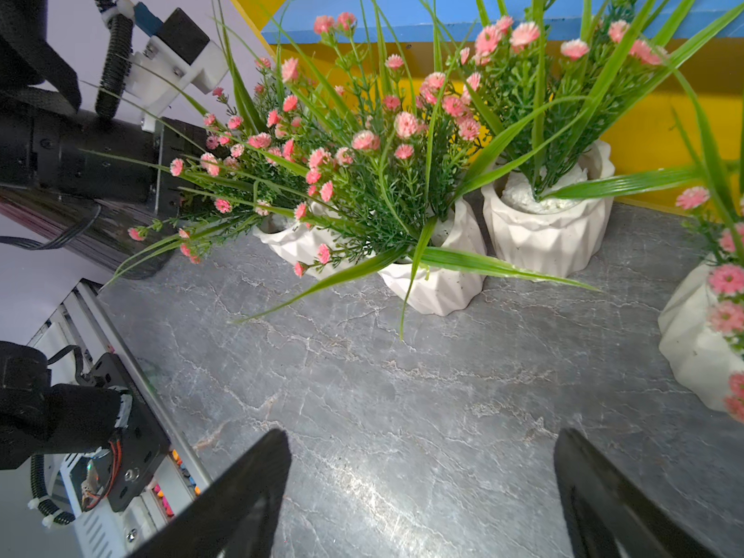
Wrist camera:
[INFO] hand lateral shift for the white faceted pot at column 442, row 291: right 1.7 cm
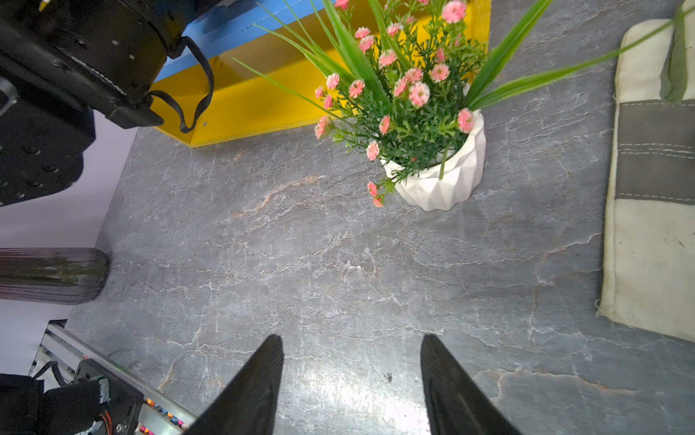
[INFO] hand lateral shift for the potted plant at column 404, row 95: right 2.8 cm
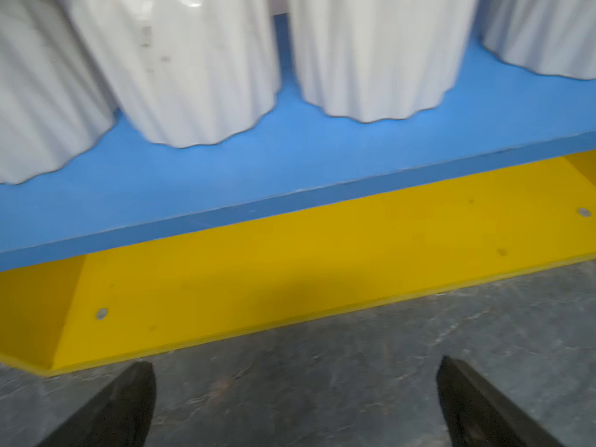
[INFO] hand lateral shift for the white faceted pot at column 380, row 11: right 3.6 cm
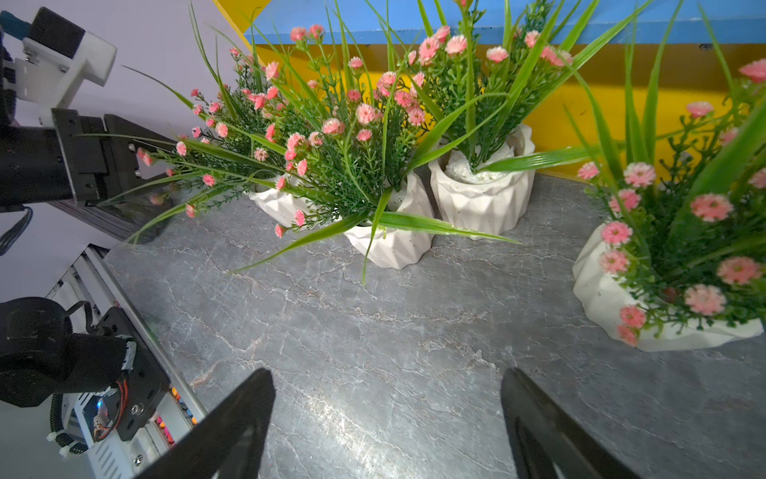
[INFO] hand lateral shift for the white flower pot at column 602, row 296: right 14.7 cm
